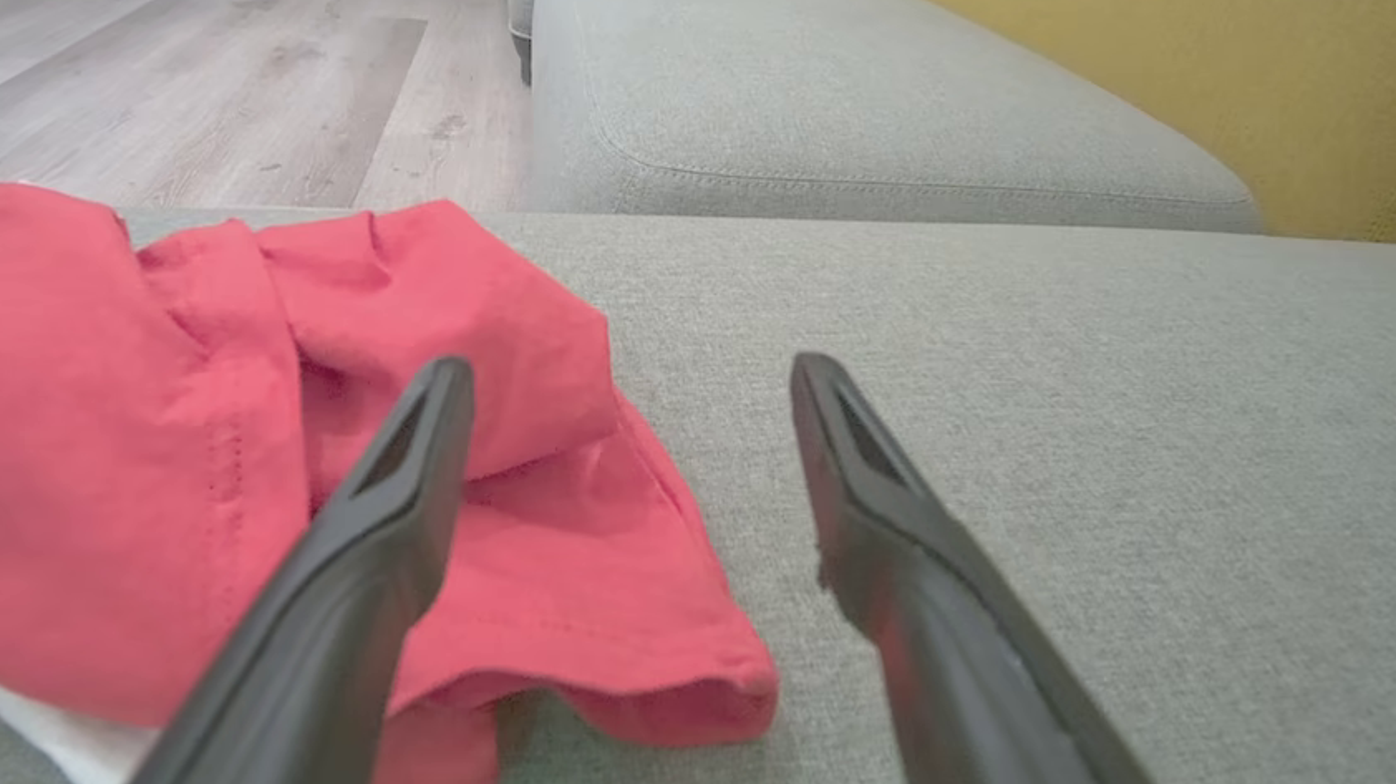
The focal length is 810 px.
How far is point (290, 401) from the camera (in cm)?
14.7
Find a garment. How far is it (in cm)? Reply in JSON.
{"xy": [48, 473], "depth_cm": 13.5}
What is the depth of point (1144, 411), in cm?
25.5
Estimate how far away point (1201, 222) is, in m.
0.62
